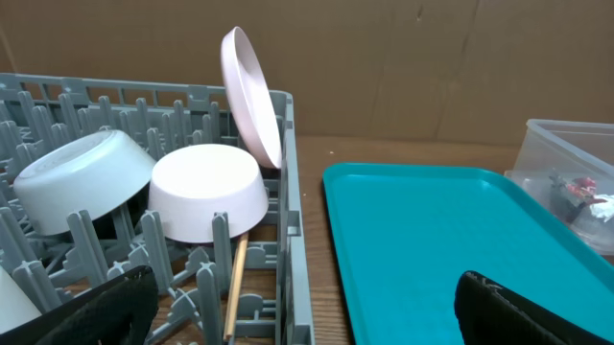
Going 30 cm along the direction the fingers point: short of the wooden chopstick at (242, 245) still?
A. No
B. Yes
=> A
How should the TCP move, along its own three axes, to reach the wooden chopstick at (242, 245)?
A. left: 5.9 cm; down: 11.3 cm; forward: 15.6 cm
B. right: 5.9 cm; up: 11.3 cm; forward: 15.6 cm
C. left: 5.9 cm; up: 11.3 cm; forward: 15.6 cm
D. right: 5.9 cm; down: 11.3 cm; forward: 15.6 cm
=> A
